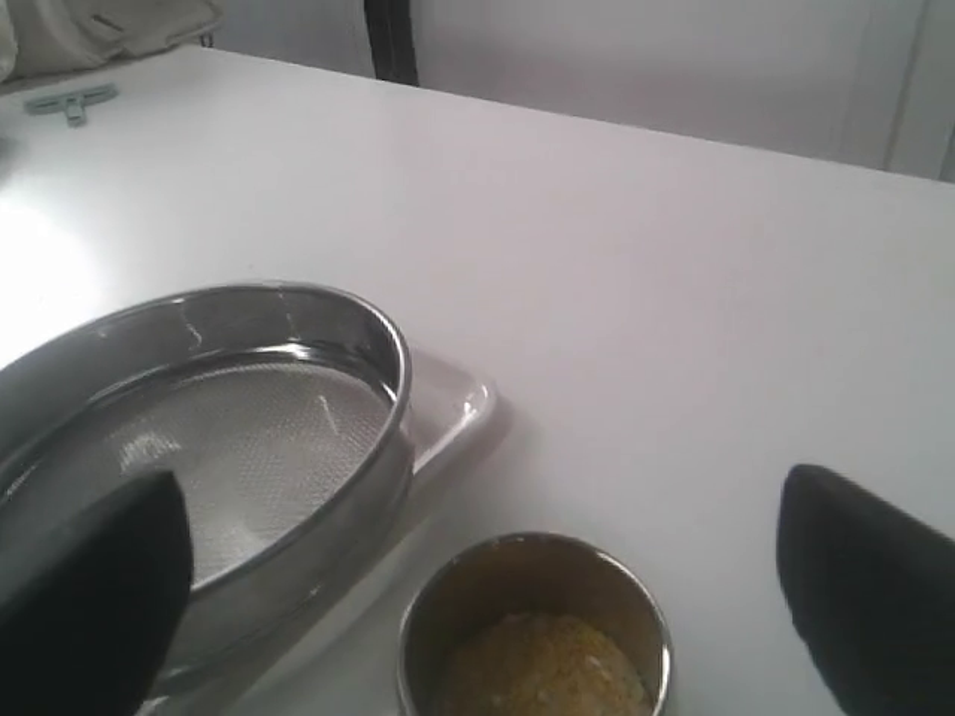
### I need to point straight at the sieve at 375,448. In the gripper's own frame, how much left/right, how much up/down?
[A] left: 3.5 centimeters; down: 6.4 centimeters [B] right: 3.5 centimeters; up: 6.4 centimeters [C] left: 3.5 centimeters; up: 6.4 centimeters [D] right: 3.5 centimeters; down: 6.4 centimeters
A

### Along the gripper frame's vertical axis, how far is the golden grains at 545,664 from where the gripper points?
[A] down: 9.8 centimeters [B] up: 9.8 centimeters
A

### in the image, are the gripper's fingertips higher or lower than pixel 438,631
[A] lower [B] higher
B

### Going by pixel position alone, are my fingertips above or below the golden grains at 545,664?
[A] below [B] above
B

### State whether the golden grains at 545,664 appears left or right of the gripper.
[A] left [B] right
B

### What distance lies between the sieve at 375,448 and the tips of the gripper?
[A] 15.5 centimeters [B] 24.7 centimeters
A

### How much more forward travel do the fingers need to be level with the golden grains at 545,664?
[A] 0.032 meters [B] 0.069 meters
B

